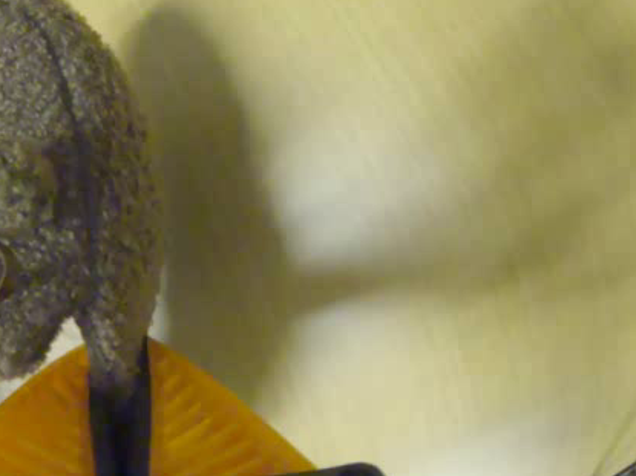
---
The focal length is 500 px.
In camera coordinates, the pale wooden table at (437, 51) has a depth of 0.194 m.
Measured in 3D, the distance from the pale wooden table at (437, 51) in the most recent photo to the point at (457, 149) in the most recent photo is 0.046 m.
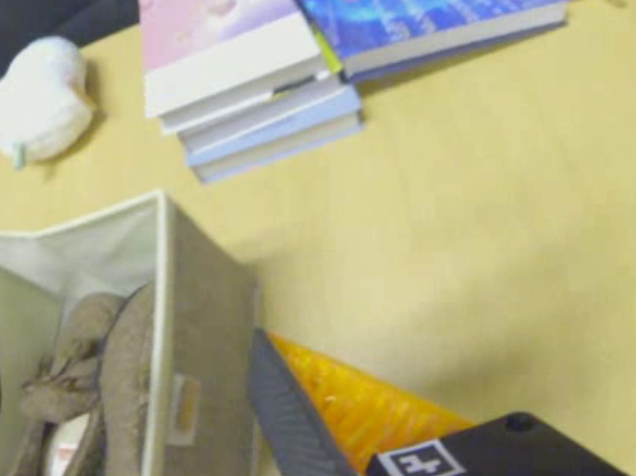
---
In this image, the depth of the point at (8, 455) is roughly 0.326 m.
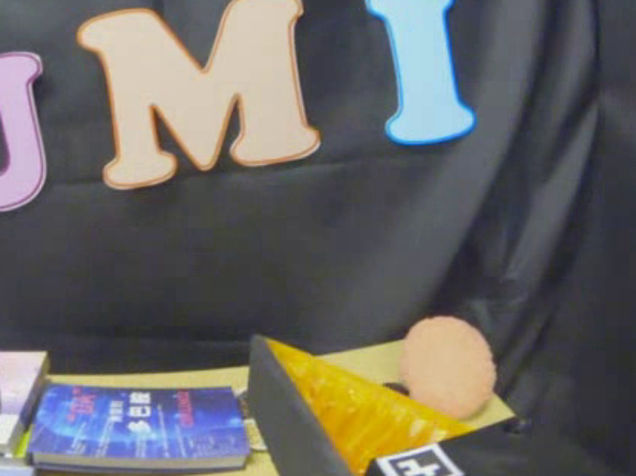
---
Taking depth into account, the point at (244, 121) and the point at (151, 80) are 0.175 m apart.
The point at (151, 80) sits 0.745 m from the camera.
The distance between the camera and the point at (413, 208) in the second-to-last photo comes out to 0.408 m.
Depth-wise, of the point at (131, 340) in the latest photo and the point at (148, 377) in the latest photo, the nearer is the point at (148, 377) in the latest photo.
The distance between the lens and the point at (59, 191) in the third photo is 0.772 m.
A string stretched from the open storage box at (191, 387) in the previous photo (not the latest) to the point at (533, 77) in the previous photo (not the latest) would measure 0.423 m.
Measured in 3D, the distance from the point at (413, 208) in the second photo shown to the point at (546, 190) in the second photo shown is 0.118 m.
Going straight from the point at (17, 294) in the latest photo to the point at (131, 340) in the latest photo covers 0.242 m.
